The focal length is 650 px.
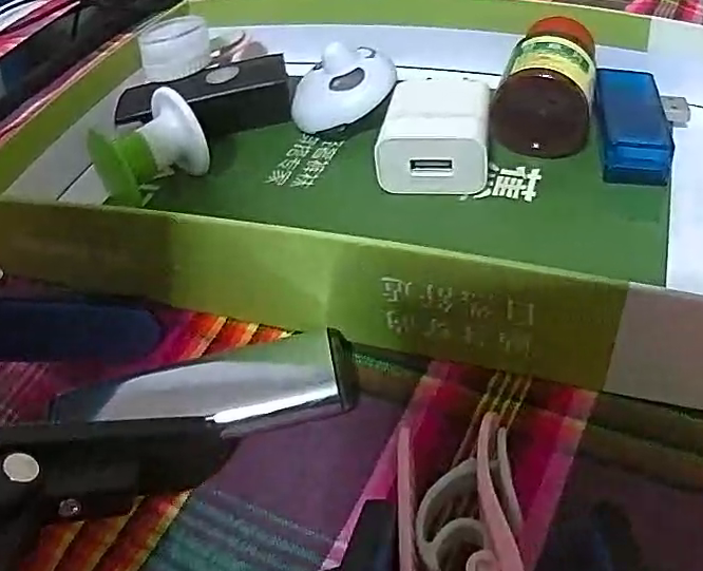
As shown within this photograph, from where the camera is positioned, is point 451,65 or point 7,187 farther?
point 451,65

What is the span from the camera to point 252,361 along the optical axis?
0.150 metres

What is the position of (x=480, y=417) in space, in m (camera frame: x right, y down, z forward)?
(0.028, 0.029, 0.139)

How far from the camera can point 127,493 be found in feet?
0.383

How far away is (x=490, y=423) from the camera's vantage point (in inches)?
5.39

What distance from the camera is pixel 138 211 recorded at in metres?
0.153

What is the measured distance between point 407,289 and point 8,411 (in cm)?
11.9

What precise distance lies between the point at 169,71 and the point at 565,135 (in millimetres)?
145

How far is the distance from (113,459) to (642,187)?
164mm

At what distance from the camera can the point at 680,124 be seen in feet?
0.679

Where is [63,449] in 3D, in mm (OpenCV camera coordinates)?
(-56, 29, 113)

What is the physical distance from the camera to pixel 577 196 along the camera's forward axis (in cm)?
18.5

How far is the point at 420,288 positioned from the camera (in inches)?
5.30

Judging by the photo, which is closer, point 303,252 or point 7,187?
point 303,252

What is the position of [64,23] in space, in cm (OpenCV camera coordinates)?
(-19.7, -17.4, 37.9)

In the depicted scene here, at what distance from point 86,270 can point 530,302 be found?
0.422 feet

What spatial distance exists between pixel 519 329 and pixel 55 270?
0.467 feet

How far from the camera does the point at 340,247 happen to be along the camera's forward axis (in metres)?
0.135

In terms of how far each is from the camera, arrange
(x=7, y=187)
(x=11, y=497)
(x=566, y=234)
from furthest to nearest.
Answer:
1. (x=7, y=187)
2. (x=566, y=234)
3. (x=11, y=497)

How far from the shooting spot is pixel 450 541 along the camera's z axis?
0.386ft

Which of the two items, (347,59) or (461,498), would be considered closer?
(461,498)

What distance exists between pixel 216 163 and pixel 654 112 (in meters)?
0.149

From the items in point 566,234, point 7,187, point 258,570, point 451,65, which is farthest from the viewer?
point 451,65
